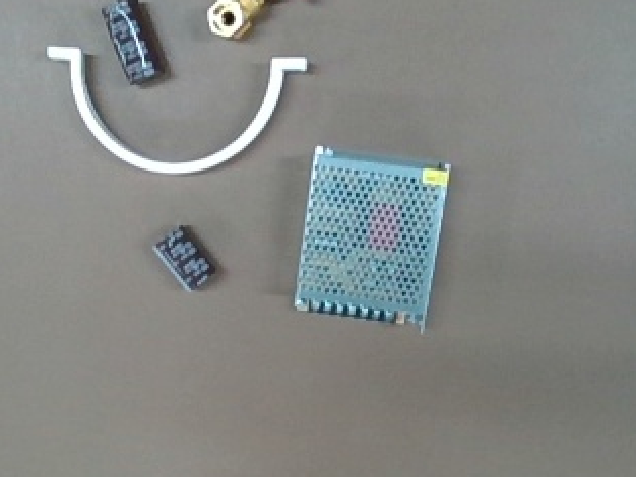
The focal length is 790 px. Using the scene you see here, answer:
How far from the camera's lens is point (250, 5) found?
22.83 inches

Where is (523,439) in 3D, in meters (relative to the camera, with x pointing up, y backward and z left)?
(-0.165, -0.658, -0.166)

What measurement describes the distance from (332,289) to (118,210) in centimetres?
18.3

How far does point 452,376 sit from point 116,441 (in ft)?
0.93

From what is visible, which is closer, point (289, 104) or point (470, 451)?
point (289, 104)

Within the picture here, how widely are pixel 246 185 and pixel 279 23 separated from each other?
12.8 cm

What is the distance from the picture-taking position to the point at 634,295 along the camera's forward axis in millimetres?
644

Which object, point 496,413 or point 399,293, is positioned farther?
point 496,413

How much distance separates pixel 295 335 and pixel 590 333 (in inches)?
9.24

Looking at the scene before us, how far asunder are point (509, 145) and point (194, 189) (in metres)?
0.25

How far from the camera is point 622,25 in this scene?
0.62 metres

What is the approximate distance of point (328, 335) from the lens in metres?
0.64

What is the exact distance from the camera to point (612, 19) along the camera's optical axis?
61.5cm

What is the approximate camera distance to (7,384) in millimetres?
643

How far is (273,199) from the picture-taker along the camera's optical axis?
62.8 centimetres

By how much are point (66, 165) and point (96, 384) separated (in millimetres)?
184

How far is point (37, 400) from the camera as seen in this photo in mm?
645

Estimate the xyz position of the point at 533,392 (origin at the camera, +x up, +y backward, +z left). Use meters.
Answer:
(-0.125, -0.653, -0.173)

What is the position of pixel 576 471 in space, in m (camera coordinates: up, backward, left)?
(-0.192, -0.662, -0.210)

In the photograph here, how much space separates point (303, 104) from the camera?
61.8 centimetres
